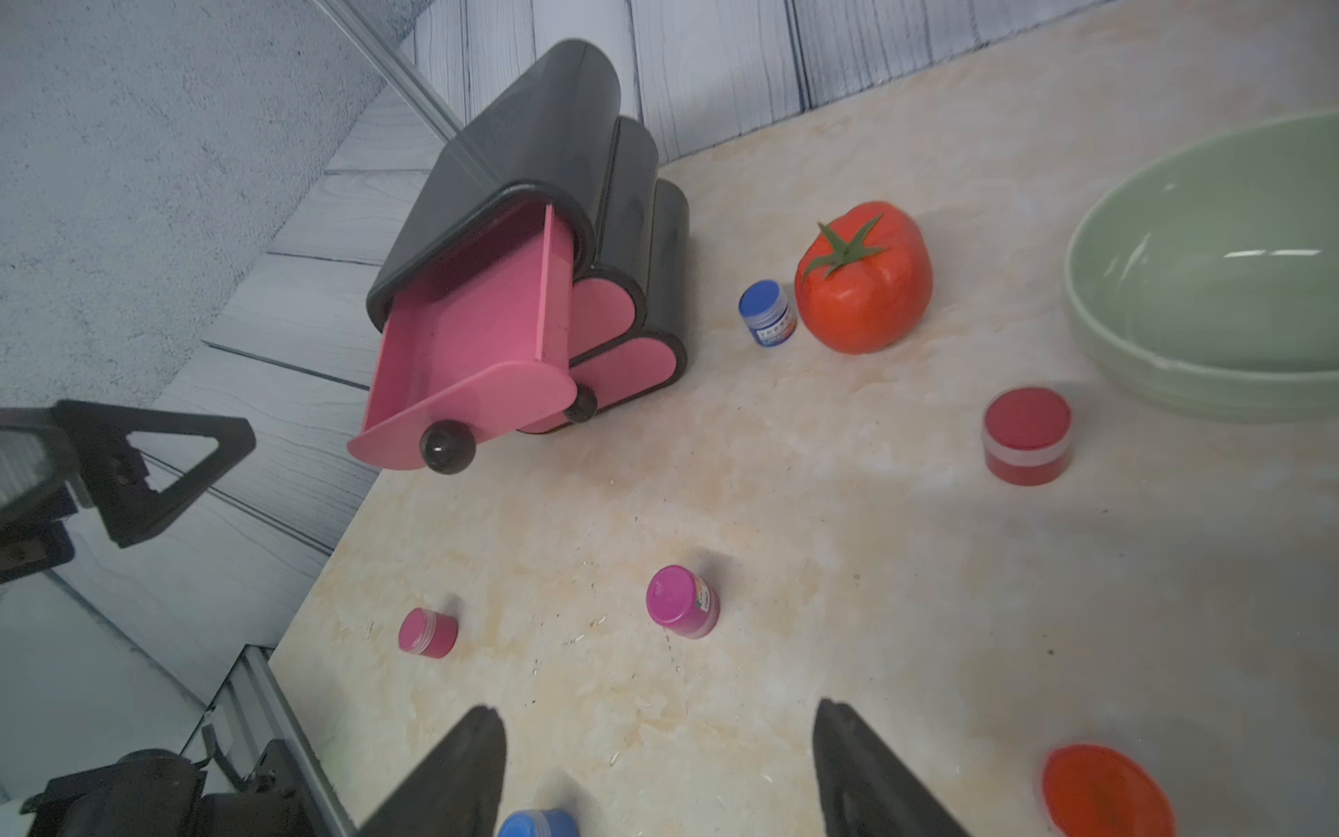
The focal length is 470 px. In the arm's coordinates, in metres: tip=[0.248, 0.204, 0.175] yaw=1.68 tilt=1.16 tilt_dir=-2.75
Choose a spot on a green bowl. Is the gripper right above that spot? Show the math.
Green bowl: at (1201, 263)
Going straight down, the gripper lands at: (863, 760)
Offset right in the image ≈ 0.187 m
Offset up in the image ≈ 0.166 m
Image right, in the arm's axes = (cos(yaw), sin(yaw)) = (cos(1.68), sin(1.68)) = (-0.109, 0.994)
Image up, in the arm's axes = (-sin(yaw), cos(yaw)) = (-0.994, -0.109)
Move = offset right · image right + offset up · image up = 0.187 · (-0.109, 0.994) + 0.166 · (-0.994, -0.109) = (-0.185, 0.168) m
Goal = tip + move = (0.248, 0.204) + (-0.185, 0.168) = (0.063, 0.372) m
Distance to move = √((-0.185)² + 0.168²) = 0.250 m
Lined up (within 0.02 m)? 0.250 ≥ 0.02, so no
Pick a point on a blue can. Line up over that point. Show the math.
Blue can: at (764, 303)
Going straight down, the gripper lands at: (863, 760)
Offset right in the image ≈ 0.000 m
Offset up in the image ≈ 0.254 m
Image right, in the arm's axes = (cos(yaw), sin(yaw)) = (cos(1.68), sin(1.68)) = (-0.109, 0.994)
Image up, in the arm's axes = (-sin(yaw), cos(yaw)) = (-0.994, -0.109)
Move = offset right · image right + offset up · image up = 0.000 · (-0.109, 0.994) + 0.254 · (-0.994, -0.109) = (-0.252, -0.028) m
Goal = tip + move = (0.248, 0.204) + (-0.252, -0.028) = (-0.004, 0.176) m
Distance to move = √((-0.252)² + (-0.028)²) = 0.254 m
Lined up to begin with (within 0.02 m)? 0.254 ≥ 0.02, so no
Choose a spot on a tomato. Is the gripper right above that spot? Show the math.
Tomato: at (862, 274)
Going straight down, the gripper lands at: (863, 760)
Offset right in the image ≈ 0.062 m
Offset up in the image ≈ 0.202 m
Image right, in the arm's axes = (cos(yaw), sin(yaw)) = (cos(1.68), sin(1.68)) = (-0.109, 0.994)
Image up, in the arm's axes = (-sin(yaw), cos(yaw)) = (-0.994, -0.109)
Move = offset right · image right + offset up · image up = 0.062 · (-0.109, 0.994) + 0.202 · (-0.994, -0.109) = (-0.208, 0.040) m
Goal = tip + move = (0.248, 0.204) + (-0.208, 0.040) = (0.040, 0.244) m
Distance to move = √((-0.208)² + 0.040²) = 0.212 m
Lined up (within 0.02 m)? 0.212 ≥ 0.02, so no
